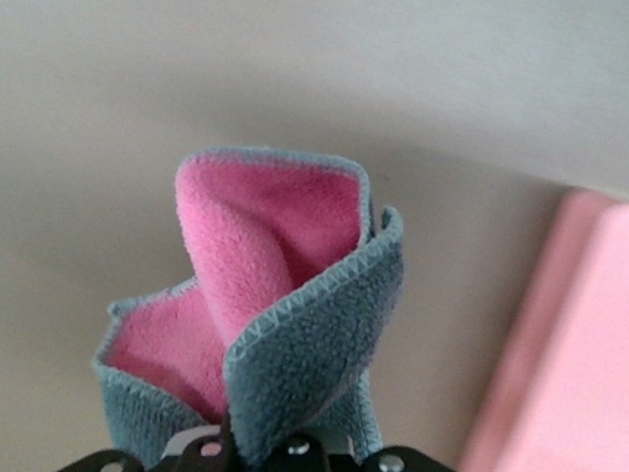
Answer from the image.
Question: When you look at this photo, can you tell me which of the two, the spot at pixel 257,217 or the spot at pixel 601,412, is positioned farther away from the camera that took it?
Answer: the spot at pixel 601,412

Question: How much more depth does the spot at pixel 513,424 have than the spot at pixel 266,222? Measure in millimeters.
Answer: 242 mm

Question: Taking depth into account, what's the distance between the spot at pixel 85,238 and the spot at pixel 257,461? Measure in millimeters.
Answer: 364 mm

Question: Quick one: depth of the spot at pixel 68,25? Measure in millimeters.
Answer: 404 mm

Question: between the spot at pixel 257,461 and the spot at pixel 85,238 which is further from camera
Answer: the spot at pixel 85,238

